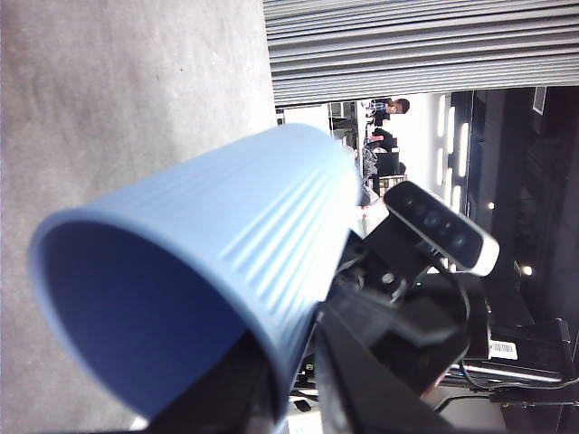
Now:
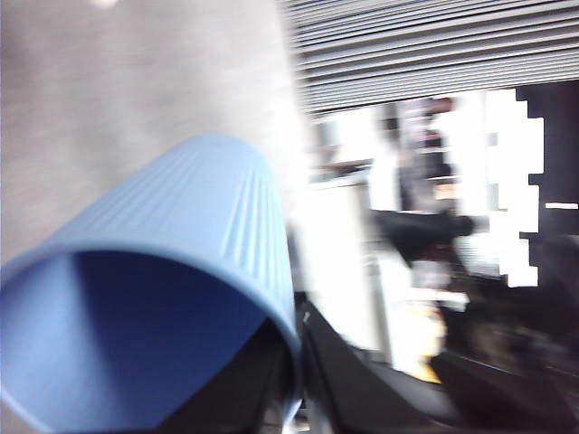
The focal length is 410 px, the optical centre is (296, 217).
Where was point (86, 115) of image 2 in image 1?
[94, 82]
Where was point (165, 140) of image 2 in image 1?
[161, 116]
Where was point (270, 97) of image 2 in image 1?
[249, 83]
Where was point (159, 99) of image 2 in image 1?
[156, 74]
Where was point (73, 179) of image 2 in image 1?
[82, 145]
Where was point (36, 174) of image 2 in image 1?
[50, 137]
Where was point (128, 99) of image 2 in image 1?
[130, 71]
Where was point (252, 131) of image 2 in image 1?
[234, 116]
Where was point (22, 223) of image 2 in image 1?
[37, 185]
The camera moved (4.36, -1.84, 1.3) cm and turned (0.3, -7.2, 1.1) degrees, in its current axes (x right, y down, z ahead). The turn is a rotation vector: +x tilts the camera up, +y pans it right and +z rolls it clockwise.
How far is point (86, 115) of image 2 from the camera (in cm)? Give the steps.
Same point in image 1: (94, 82)
Lens distortion: small
Without the rotation = (94, 82) rotated by (-0.3, 7.2, -1.1) degrees = (153, 94)
Shift in x = 153 - 86 = 67 px
Pixels from centre = 153 - 296 = -143 px
Depth = (focal length * move right - pixels from centre * move ahead) / shift = (410 * 4.36 - (-143) * 1.3) / 67 = (1787.6 - (-185.9)) / 67 = 1973.5 / 67 = 29.5 cm
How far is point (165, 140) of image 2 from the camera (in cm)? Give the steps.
Same point in image 1: (161, 116)
Lens distortion: small
Without the rotation = (161, 116) rotated by (-0.3, 7.2, -1.1) degrees = (214, 124)
Shift in x = 214 - 165 = 49 px
Pixels from centre = 214 - 296 = -82 px
Depth = (focal length * move right - pixels from centre * move ahead) / shift = (410 * 4.36 - (-82) * 1.3) / 49 = (1787.6 - (-106.6)) / 49 = 1894.2 / 49 = 38.7 cm
